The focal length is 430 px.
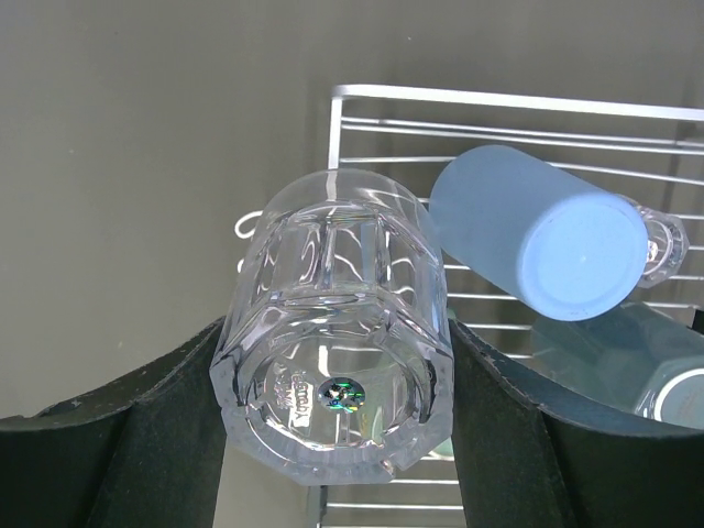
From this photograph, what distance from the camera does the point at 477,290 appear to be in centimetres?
37.3

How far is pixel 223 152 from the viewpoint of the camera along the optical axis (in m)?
0.340

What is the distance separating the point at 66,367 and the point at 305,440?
34.1cm

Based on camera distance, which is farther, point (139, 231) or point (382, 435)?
point (139, 231)

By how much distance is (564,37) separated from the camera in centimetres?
33.4

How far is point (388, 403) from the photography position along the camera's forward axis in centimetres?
12.3

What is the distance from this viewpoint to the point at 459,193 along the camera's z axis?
0.266 metres

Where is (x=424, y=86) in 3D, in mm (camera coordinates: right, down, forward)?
(57, -142, 336)

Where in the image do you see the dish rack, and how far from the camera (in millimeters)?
(496,100), 250 millimeters

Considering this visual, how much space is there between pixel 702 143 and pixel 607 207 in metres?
0.263

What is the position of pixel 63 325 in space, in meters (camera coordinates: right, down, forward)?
(-0.245, 0.049, 0.362)

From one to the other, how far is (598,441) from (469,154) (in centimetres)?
26.7

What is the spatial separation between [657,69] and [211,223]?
0.380 meters

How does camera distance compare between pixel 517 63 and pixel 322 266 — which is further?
pixel 517 63

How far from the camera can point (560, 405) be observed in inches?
3.04

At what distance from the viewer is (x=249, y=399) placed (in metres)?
0.118

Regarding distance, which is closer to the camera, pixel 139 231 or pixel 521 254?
pixel 521 254

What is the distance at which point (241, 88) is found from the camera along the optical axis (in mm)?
331
